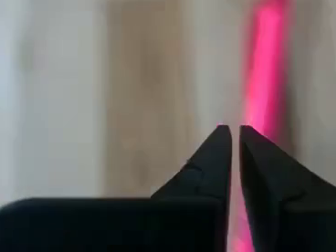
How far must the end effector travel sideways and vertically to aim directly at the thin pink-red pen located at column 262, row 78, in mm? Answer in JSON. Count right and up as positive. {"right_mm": 12, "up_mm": 15}
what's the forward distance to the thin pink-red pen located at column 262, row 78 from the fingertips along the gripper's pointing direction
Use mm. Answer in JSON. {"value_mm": 28}
